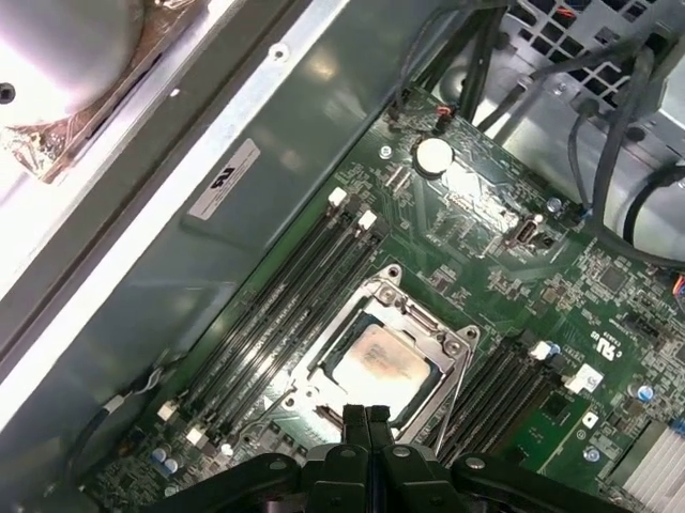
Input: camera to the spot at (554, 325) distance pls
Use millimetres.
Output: 238
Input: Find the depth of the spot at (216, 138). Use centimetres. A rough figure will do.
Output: 10
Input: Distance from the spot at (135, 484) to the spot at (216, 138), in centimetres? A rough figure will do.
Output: 23
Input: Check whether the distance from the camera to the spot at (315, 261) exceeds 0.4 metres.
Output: No.
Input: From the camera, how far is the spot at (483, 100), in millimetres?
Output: 264
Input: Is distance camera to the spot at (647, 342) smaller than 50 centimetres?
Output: Yes.
